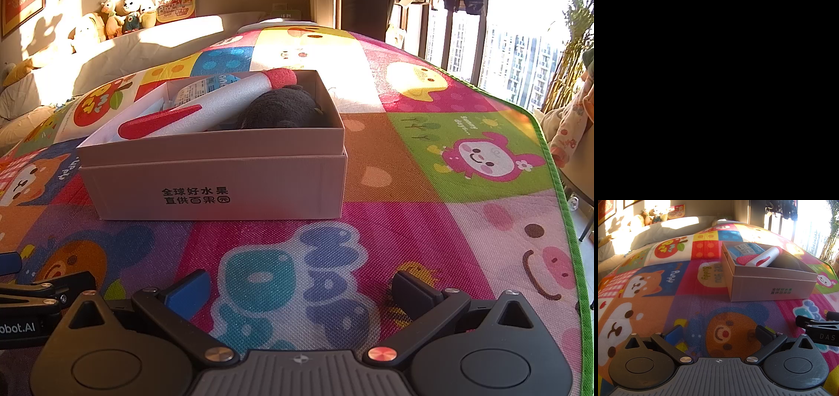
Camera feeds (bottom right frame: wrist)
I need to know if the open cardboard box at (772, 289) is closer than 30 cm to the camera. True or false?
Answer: true
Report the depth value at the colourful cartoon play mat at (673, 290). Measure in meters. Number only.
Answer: 0.226
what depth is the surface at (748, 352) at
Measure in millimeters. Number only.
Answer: 129
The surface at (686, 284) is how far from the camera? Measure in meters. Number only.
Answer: 0.244
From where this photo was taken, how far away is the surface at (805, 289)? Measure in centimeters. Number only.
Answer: 19.0
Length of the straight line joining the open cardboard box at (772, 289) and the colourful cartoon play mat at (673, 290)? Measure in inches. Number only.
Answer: 7.8
